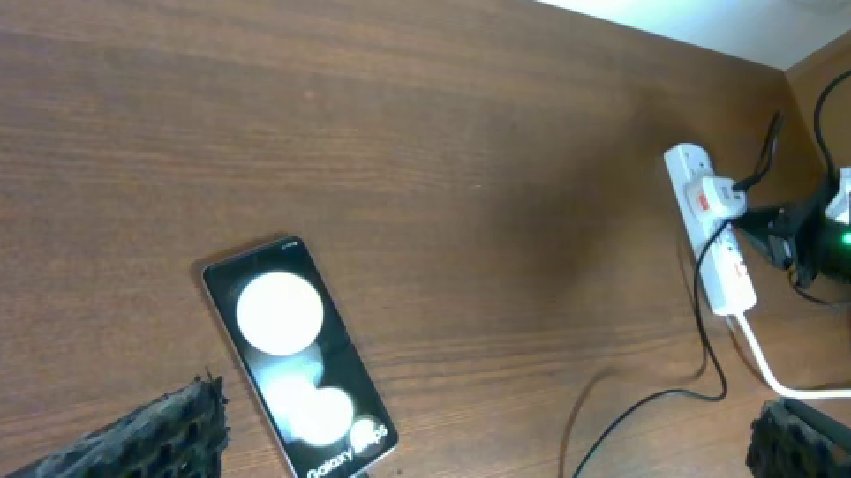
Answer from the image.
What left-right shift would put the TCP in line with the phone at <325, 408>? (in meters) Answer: Left 0.116 m
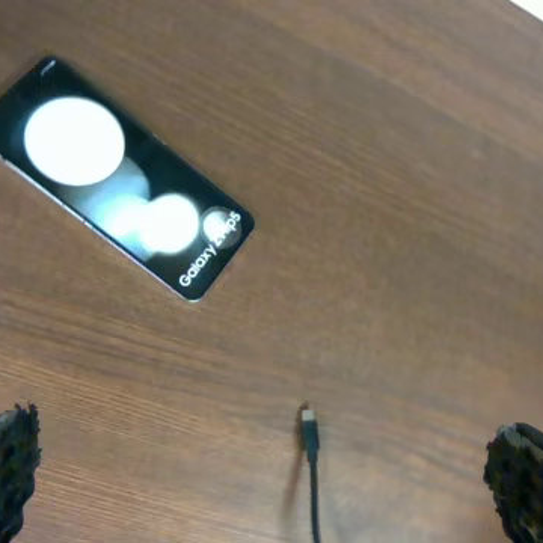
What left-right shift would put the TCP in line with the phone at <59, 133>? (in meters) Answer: Left 0.130 m
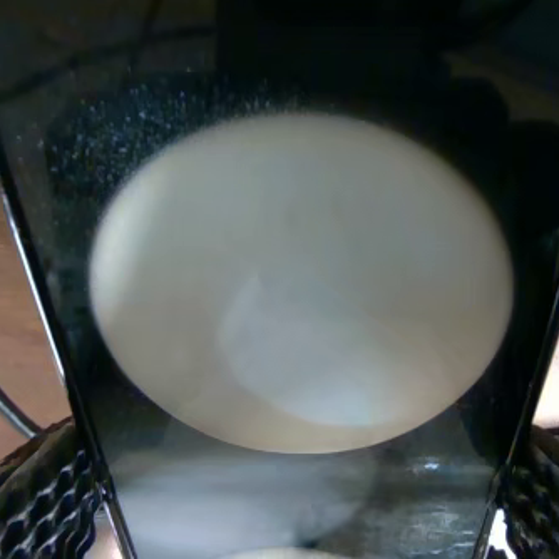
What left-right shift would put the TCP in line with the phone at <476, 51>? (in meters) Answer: Right 0.019 m
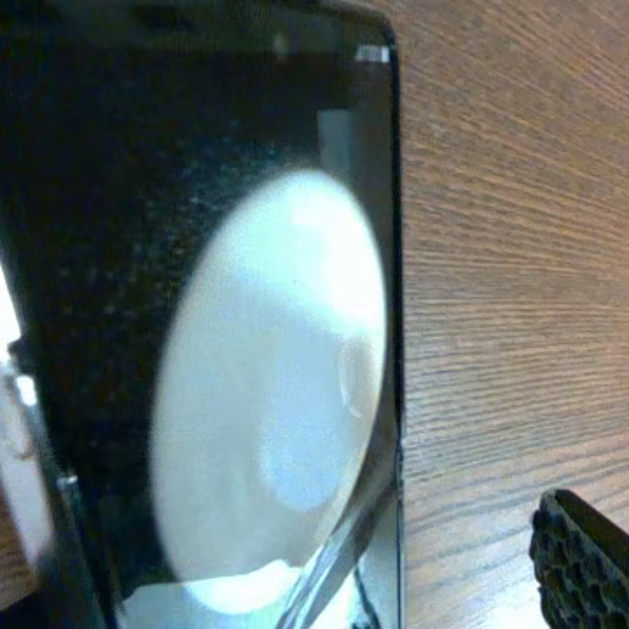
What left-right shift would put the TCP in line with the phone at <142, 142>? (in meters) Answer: Left 0.030 m
